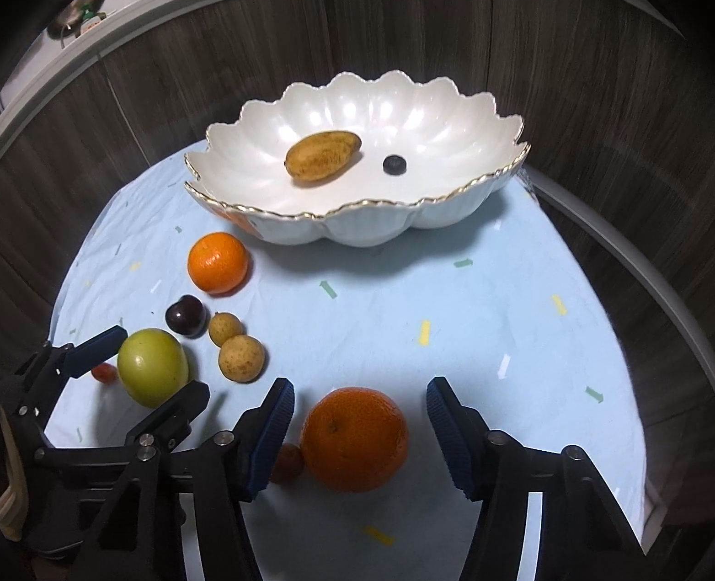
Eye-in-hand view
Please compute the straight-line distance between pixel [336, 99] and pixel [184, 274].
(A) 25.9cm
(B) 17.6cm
A

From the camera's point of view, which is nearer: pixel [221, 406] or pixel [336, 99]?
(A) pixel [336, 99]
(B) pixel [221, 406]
B

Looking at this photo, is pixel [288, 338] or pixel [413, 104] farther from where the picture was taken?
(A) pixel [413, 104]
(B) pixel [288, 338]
A

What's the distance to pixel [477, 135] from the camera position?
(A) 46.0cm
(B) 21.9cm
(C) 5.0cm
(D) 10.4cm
B

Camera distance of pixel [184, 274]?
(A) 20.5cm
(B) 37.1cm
A

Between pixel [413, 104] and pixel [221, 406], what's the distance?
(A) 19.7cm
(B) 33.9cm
B

